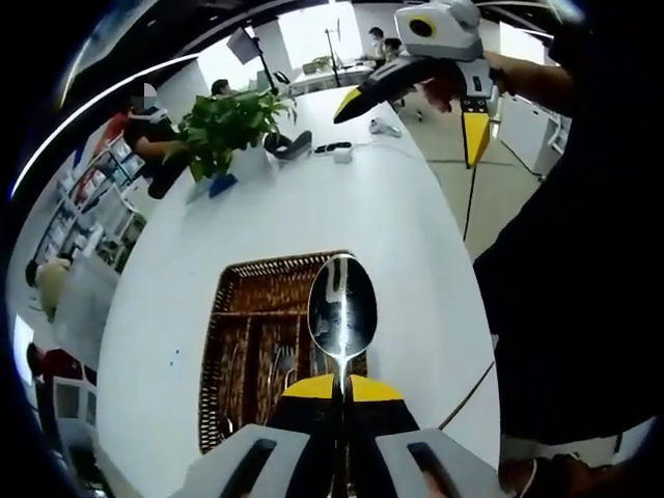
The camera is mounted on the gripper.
estimated depth of pixel (510, 171) = 1503 mm
pixel (277, 175)/pixel (183, 323) closer to camera = Pixel (183, 323)
pixel (413, 298) observed depth = 331 mm
sensor-to-pixel (273, 274) distance = 387 mm
pixel (414, 205) observed depth = 435 mm
